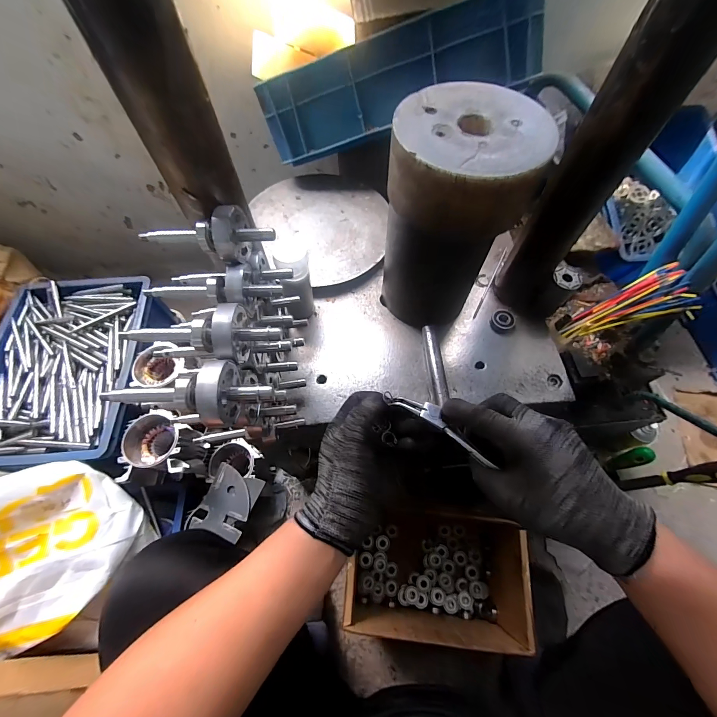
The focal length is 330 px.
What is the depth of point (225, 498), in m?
0.65
